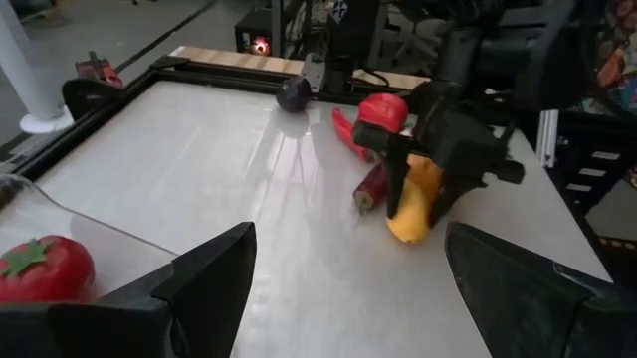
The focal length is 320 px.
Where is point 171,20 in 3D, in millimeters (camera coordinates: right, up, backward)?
(-1599, 1724, -3407)

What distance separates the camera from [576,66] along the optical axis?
240 mm

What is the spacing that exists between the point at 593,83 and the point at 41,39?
152.30 inches

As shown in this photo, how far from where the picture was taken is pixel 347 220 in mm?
413

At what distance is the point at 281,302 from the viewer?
0.325 m

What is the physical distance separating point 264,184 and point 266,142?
0.324 feet

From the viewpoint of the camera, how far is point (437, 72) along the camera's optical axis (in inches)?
12.93

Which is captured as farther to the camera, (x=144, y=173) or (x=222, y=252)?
(x=144, y=173)

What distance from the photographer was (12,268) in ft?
0.849

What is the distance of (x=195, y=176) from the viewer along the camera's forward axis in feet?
1.480

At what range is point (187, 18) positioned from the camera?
11.426 ft

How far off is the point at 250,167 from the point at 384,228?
212 millimetres

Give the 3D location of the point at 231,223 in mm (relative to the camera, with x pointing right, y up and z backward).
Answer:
(-111, -51, -396)

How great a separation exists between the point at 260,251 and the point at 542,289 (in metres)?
0.331

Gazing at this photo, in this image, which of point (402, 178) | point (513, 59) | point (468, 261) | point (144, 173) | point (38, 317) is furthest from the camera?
point (144, 173)

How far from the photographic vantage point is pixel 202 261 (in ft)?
0.249

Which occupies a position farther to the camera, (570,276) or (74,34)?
(74,34)

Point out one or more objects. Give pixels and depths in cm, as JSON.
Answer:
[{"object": "red tomato", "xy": [41, 270], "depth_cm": 26.3}]
